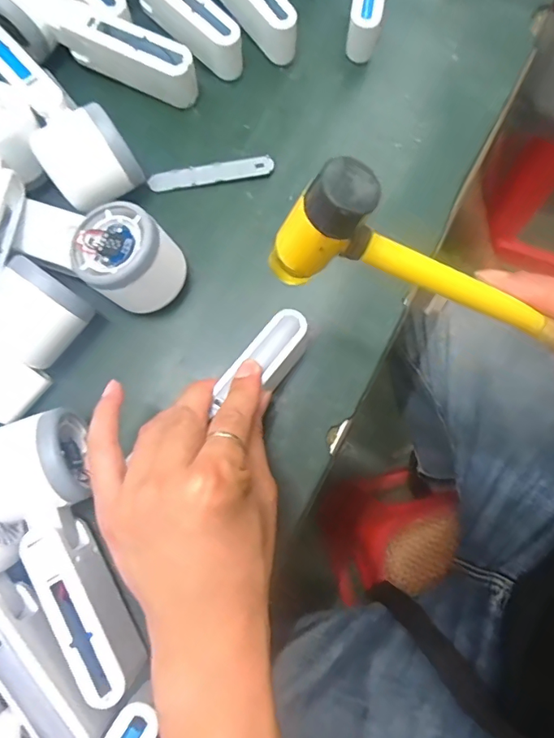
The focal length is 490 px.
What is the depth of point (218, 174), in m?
0.373
